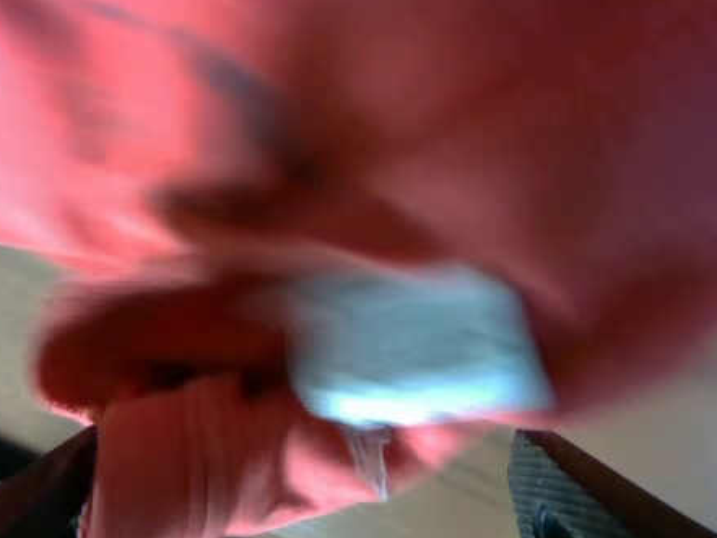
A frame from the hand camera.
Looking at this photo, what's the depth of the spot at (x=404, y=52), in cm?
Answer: 11.4 cm
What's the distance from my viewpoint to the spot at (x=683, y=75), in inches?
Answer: 4.3 in
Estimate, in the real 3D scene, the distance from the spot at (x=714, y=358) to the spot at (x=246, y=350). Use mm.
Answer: 127 mm
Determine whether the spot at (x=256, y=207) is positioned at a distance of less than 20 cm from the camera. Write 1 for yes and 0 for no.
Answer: 1
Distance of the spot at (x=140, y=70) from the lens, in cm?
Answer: 12.5 cm
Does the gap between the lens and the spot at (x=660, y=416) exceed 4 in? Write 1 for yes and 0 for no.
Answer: 1
